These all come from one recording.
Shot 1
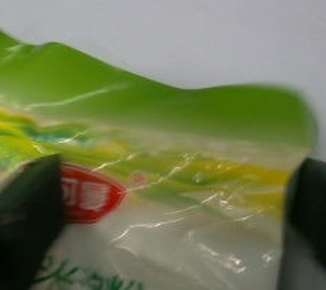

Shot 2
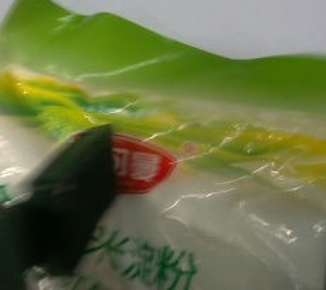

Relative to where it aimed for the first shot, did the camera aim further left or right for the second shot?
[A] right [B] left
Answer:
B
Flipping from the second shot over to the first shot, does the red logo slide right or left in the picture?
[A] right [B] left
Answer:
B
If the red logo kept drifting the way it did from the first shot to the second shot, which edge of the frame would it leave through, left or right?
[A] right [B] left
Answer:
A
